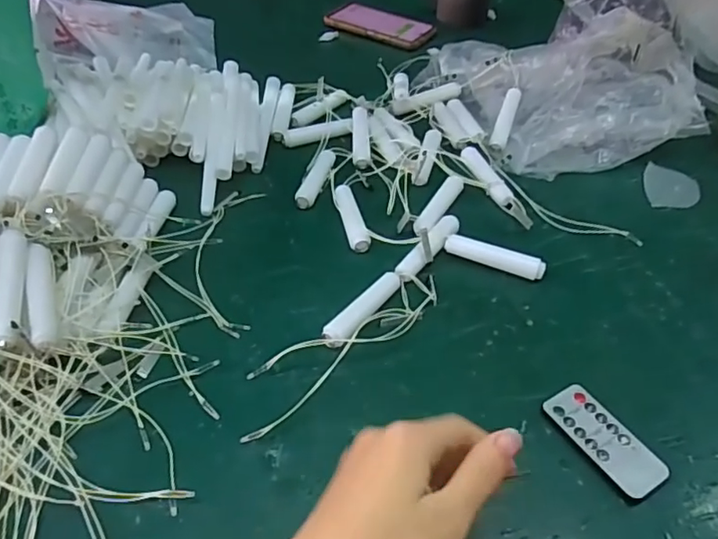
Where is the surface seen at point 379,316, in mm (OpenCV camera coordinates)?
(17, 38, 466)

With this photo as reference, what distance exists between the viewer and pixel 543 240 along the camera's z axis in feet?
1.814

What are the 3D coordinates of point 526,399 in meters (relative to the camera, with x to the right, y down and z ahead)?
(0.125, 0.097, 0.424)

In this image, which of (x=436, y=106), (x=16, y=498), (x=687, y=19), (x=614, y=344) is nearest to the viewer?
(x=16, y=498)

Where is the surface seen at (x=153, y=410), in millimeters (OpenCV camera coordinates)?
(-150, 102, 412)

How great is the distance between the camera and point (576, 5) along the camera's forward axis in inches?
28.21

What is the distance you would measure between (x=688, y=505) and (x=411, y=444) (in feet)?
0.731

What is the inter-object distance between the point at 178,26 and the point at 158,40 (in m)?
0.044

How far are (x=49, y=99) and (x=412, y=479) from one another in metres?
0.616

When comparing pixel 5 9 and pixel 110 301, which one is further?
pixel 5 9

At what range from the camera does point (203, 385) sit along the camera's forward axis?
43.0 centimetres

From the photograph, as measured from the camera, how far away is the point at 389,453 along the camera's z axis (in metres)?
0.269

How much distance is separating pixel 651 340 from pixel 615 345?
33 mm

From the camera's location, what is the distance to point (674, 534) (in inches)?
14.20

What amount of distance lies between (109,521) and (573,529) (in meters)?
0.293

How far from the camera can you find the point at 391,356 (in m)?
0.450

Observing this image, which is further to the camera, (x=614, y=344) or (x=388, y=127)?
(x=388, y=127)

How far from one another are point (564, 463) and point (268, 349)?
9.23 inches

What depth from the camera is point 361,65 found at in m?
0.861

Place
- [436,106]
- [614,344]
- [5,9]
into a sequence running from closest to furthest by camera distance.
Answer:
1. [614,344]
2. [5,9]
3. [436,106]

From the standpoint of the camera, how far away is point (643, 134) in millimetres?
635

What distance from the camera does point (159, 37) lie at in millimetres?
764

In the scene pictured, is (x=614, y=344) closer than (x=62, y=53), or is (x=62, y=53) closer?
(x=614, y=344)
